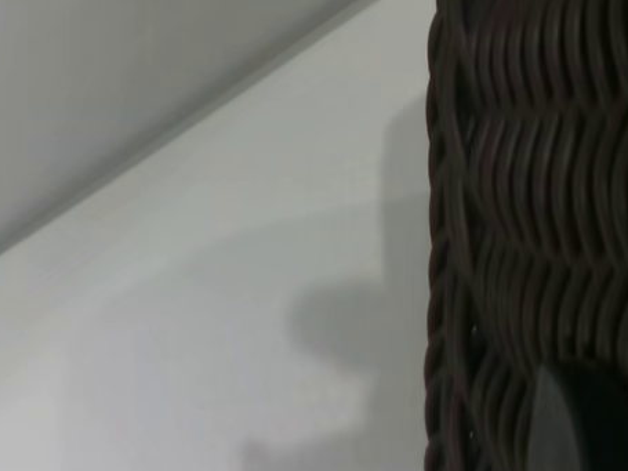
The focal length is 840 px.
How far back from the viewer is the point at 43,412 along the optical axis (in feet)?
1.150

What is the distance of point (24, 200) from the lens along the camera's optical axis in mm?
401

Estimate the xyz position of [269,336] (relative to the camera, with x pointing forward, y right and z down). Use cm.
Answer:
(34.0, -1.8, 4.1)

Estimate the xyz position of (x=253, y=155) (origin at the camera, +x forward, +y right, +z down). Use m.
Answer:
(0.359, -0.026, -0.034)

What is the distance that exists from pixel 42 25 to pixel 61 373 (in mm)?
143

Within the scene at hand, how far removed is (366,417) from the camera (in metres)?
0.327

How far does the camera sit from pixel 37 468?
346 mm

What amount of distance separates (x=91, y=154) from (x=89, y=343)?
9.5 cm

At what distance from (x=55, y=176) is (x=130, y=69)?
0.064 meters

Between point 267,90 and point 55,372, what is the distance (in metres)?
0.149

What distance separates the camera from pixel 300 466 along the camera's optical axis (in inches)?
12.94

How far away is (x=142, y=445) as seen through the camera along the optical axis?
13.40 inches

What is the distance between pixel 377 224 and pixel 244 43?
114 mm

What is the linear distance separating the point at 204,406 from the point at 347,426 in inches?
2.27

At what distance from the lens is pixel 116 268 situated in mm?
359

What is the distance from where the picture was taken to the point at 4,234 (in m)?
0.404

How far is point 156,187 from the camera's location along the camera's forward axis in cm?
36.4

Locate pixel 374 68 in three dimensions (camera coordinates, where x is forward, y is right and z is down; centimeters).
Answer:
(35.7, 2.6, -7.1)
